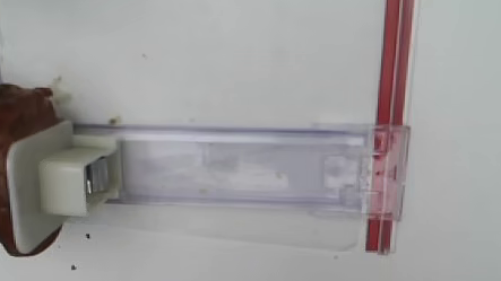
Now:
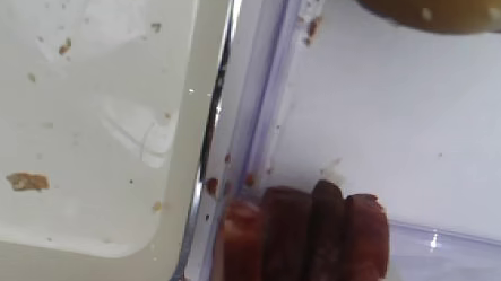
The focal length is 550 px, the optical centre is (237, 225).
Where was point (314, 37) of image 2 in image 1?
out of view
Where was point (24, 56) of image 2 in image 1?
out of view
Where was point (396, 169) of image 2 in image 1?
[110, 77]
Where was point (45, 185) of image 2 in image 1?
out of view
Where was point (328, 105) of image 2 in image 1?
[30, 32]
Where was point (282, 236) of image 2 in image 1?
out of view
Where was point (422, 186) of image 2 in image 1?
[139, 89]
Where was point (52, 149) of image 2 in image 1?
out of view
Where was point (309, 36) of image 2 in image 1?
out of view
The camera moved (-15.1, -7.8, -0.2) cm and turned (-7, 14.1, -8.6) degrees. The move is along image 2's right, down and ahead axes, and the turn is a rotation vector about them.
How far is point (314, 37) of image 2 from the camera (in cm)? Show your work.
In image 1: out of view, so can't triangulate
Depth: about 18.0 cm
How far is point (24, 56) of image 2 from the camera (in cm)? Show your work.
In image 1: out of view, so can't triangulate
Depth: about 17.5 cm
